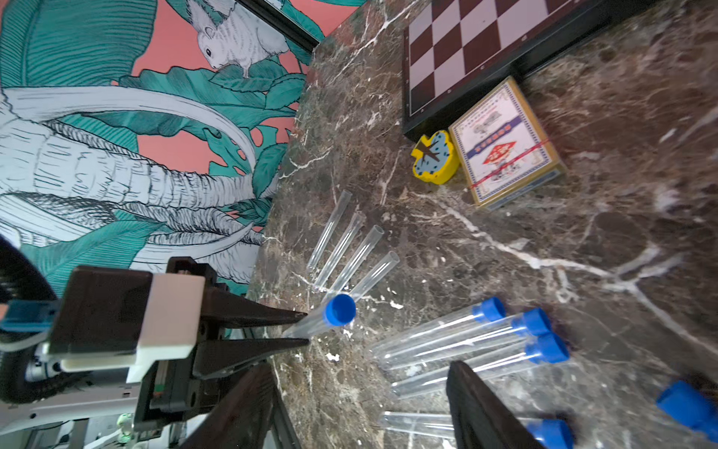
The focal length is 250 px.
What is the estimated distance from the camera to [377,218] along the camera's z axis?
1.098ft

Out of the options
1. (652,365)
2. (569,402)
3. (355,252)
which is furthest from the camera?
(355,252)

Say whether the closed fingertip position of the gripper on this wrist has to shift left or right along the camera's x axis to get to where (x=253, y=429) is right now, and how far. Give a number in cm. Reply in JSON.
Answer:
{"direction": "left", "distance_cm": 3.3}

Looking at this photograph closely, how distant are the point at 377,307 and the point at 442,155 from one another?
173mm

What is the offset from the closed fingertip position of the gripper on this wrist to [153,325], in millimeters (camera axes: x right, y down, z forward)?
(-85, -14, 9)

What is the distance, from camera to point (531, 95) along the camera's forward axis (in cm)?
20.8

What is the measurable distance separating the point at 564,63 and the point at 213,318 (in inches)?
12.45

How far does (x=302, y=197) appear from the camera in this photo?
54.9cm

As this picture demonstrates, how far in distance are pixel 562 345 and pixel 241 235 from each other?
749mm

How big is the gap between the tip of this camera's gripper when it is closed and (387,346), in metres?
0.19

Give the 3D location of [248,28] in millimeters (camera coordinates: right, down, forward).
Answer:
(-280, -492, 654)

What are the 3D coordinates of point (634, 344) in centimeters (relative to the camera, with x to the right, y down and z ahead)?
(15.2, 5.8, 13.7)

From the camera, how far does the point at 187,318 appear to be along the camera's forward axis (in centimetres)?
11.3

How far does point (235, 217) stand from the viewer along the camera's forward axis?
2.368ft

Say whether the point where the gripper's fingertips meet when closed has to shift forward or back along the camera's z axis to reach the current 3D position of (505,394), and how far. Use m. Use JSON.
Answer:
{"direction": "forward", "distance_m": 0.085}

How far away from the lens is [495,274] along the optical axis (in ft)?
0.66

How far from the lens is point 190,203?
657 mm

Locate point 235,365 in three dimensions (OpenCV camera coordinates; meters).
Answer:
(-0.083, 0.086, 0.173)

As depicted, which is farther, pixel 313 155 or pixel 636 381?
pixel 313 155

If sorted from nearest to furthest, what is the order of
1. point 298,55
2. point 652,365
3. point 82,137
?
1. point 652,365
2. point 82,137
3. point 298,55

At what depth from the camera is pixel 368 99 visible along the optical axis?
41.7 centimetres

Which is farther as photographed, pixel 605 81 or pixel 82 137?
pixel 82 137

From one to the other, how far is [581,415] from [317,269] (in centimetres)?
34.8

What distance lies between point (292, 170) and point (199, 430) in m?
0.62

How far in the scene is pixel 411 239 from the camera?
278 millimetres

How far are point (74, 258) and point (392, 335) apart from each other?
0.73 meters

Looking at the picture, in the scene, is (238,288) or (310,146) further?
(238,288)
